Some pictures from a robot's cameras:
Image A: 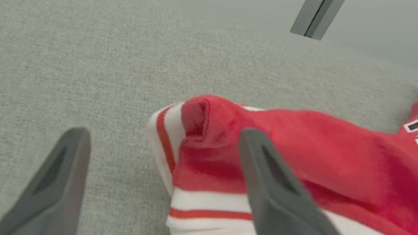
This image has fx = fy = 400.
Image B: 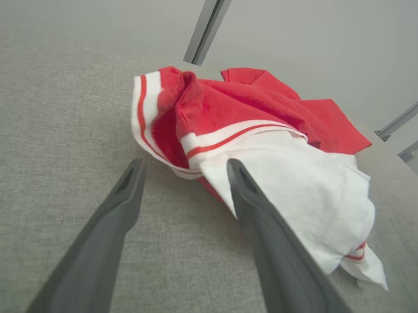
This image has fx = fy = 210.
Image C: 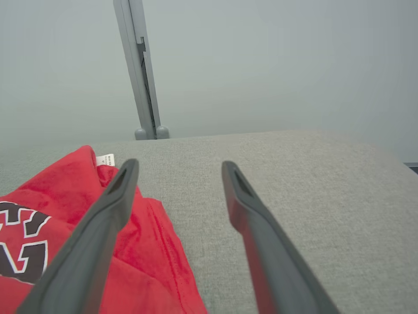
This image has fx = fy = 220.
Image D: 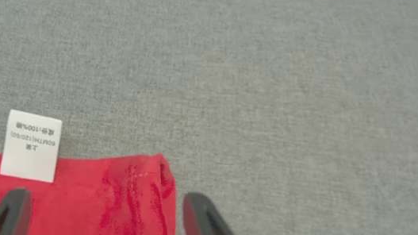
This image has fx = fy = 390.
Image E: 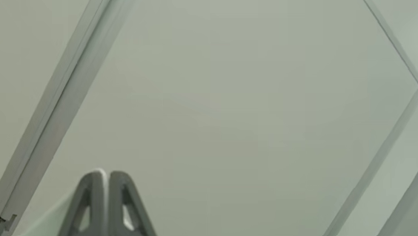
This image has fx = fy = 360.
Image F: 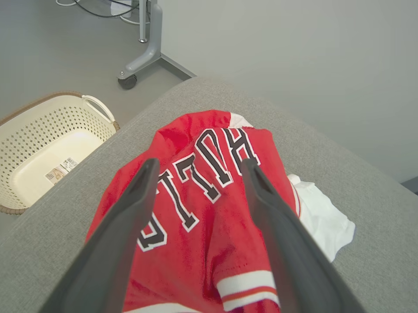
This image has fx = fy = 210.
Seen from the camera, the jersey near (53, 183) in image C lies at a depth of 0.226 m.
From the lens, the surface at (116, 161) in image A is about 0.195 m away.
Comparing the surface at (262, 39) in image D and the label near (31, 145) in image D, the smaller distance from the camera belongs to the label near (31, 145) in image D.
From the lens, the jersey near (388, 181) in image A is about 0.181 m away.
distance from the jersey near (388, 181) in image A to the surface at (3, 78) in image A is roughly 0.203 m
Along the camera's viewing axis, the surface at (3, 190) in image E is 0.528 m out.
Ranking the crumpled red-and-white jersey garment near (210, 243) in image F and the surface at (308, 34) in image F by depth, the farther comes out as the surface at (308, 34) in image F.
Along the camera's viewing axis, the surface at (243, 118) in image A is 0.145 m out.
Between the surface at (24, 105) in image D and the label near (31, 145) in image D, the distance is 0.036 m.
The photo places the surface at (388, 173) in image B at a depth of 0.379 m.
